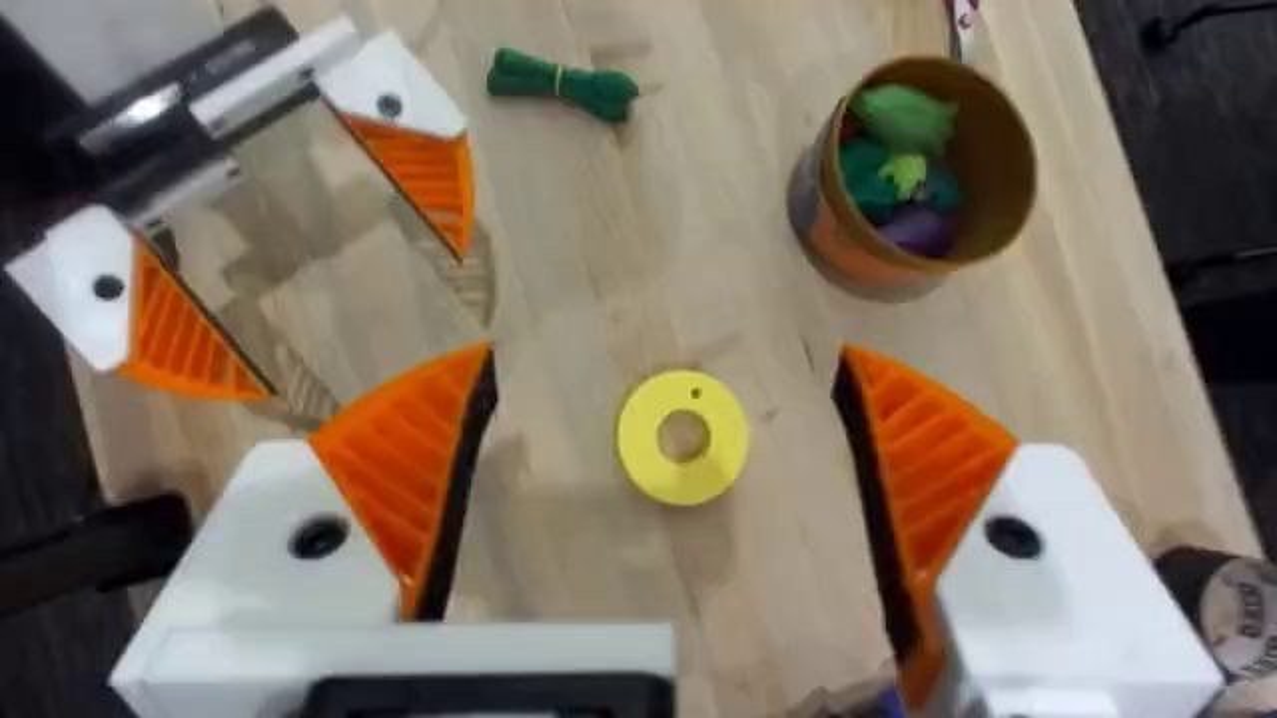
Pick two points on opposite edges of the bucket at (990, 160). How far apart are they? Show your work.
Physical size ~ 15.2 cm
Edges: (831, 266), (1002, 95)
Size in the image = sqrt((1002 - 831)**2 + (266 - 95)**2) = 242 px
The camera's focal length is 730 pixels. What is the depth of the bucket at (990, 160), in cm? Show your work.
Distance = focal length * physical size / size in the image = 730 * 15.2 / 242 = 45.9 cm
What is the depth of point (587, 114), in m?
0.516
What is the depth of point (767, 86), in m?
0.547
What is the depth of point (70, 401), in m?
1.215
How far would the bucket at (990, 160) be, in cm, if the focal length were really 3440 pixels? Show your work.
Distance = focal length * physical size / size in the image = 3440 * 15.2 / 242 = 216.1 cm
